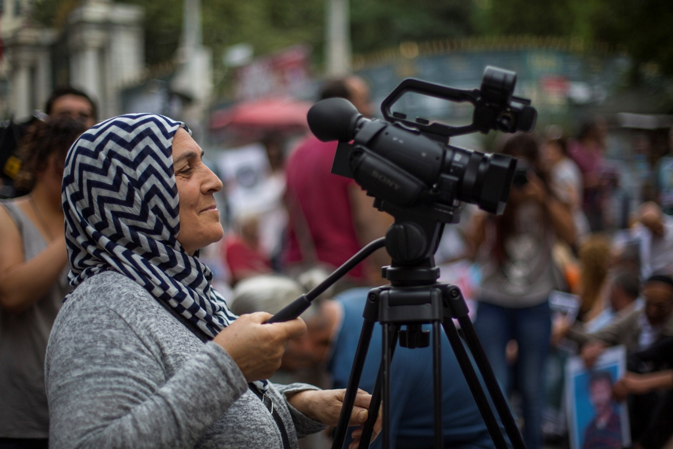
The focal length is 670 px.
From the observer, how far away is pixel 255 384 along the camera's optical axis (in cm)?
155

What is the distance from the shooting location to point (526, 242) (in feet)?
12.7

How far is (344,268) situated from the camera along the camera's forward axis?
1.40 m

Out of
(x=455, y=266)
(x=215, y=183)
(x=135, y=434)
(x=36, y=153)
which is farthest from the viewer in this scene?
(x=455, y=266)

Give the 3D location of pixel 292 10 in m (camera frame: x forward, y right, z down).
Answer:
(7.33, -0.48, -2.33)

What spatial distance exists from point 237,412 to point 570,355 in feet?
11.8

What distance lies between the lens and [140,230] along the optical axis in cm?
140

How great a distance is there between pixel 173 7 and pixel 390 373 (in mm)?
3114

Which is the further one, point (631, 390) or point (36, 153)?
point (631, 390)

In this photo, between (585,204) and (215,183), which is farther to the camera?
(585,204)

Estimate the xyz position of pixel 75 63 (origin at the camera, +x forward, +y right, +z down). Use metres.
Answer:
(3.42, -1.32, -0.82)

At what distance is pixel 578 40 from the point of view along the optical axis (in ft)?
54.7

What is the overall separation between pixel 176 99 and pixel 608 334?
3.13 metres

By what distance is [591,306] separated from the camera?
16.4 ft

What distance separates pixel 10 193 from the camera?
8.16 feet

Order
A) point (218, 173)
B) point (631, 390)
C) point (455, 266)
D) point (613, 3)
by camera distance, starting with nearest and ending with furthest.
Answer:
1. point (631, 390)
2. point (455, 266)
3. point (218, 173)
4. point (613, 3)

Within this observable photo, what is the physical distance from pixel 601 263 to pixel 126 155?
14.3ft

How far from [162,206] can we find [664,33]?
8.61 m

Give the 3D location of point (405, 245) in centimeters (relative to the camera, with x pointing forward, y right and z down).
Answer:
(132, 14, 4)

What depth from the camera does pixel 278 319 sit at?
1.33 metres

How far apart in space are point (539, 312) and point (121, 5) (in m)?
2.75

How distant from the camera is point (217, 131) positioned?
40.4 ft
